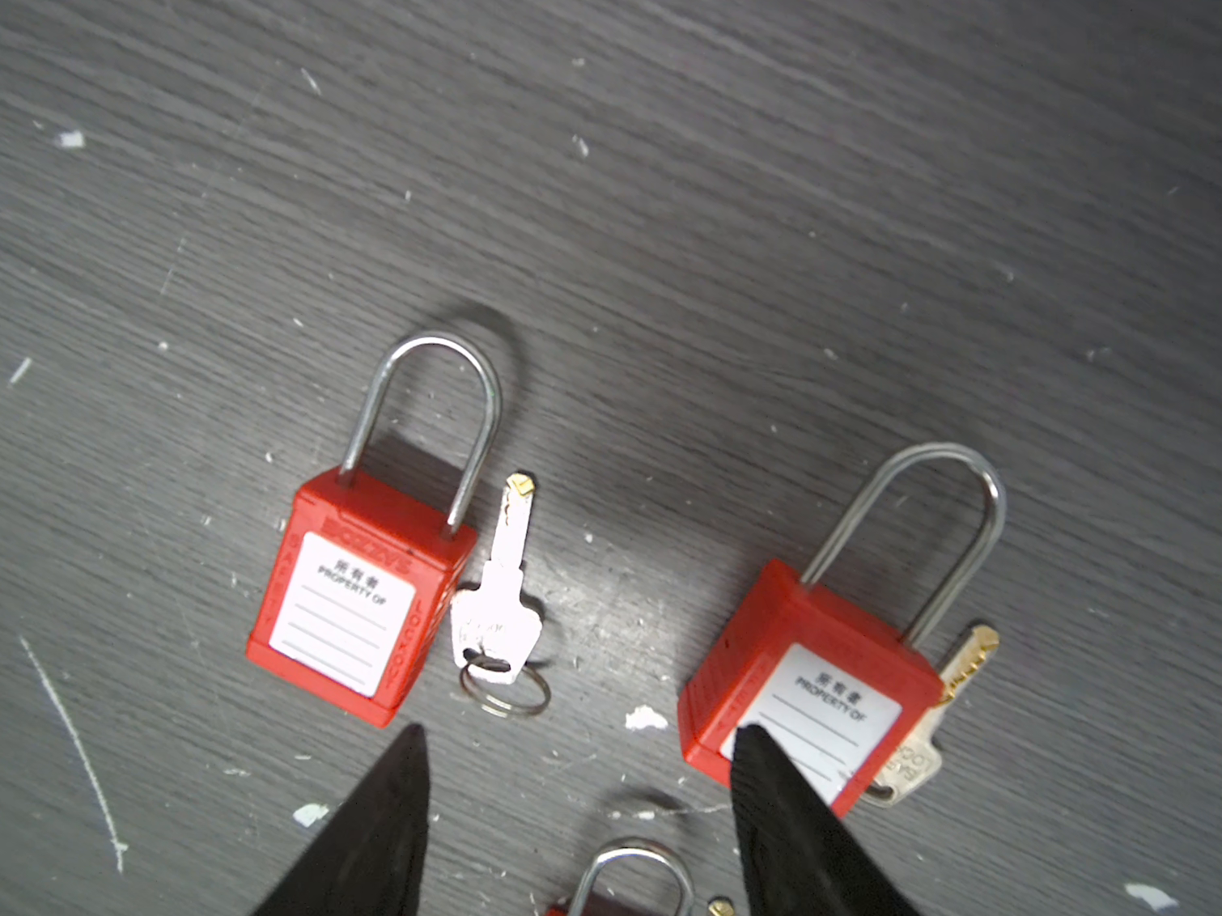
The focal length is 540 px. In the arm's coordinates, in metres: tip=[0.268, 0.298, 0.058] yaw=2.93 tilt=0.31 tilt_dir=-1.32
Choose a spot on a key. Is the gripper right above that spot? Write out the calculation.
Key: at (914, 764)
Going straight down, the gripper lands at: (605, 613)
Offset right in the image ≈ 0.079 m
Offset up in the image ≈ -0.034 m
Image right, in the arm's axes = (cos(yaw), sin(yaw)) = (cos(2.93), sin(2.93)) = (-0.978, 0.210)
Image up, in the arm's axes = (-sin(yaw), cos(yaw)) = (-0.210, -0.978)
Move = offset right × image right + offset up × image up = 0.079 × (-0.978, 0.210) + (-0.034) × (-0.210, -0.978) = (-0.070, 0.050) m
New position = tip + move = (0.268, 0.298) + (-0.070, 0.050) = (0.198, 0.348) m
Distance to move = √((-0.070)² + 0.050²) = 0.086 m
Lined up (within 0.02 m)? 0.086 ≥ 0.02, so no
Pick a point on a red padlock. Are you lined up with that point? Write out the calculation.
Red padlock: at (811, 669)
Going straight down, the gripper lands at: (605, 613)
Offset right in the image ≈ 0.045 m
Offset up in the image ≈ 0.000 m
Image right, in the arm's axes = (cos(yaw), sin(yaw)) = (cos(2.93), sin(2.93)) = (-0.978, 0.210)
Image up, in the arm's axes = (-sin(yaw), cos(yaw)) = (-0.210, -0.978)
Move = offset right × image right + offset up × image up = 0.045 × (-0.978, 0.210) + 0.000 × (-0.210, -0.978) = (-0.044, 0.009) m
New position = tip + move = (0.268, 0.298) + (-0.044, 0.009) = (0.224, 0.307) m
Distance to move = √((-0.044)² + 0.009²) = 0.045 m
Lined up (within 0.02 m)? 0.045 ≥ 0.02, so no
